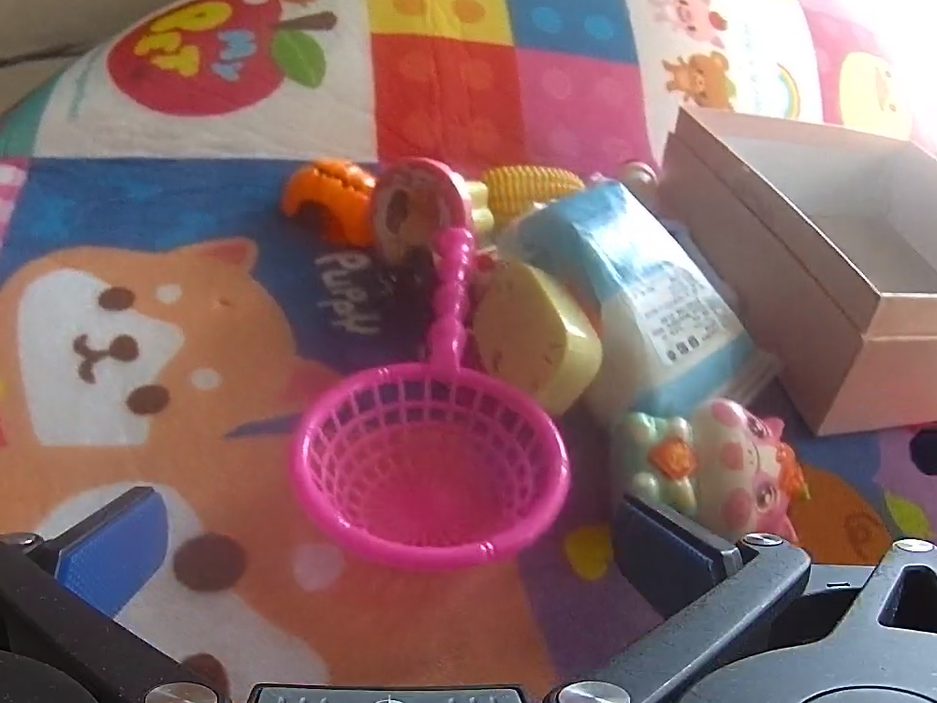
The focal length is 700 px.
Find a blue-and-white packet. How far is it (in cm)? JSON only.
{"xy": [647, 300], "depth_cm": 24.1}
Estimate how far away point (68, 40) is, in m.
0.954
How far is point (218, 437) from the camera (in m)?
0.244
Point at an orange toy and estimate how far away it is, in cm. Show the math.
Position in the image: (324, 187)
Edge pixels: (322, 234), (341, 161)
Apparent size = sqrt((341 - 322)^2 + (234 - 161)^2) = 75 px
Actual size ≈ 3.9 cm
Depth = focal length * actual size / apparent size = 700 * 3.9 / 75 = 36.4 cm
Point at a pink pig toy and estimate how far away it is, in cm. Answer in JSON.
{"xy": [726, 468], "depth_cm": 19.1}
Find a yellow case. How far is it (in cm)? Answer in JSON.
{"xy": [534, 342], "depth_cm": 23.5}
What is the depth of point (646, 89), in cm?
46.4
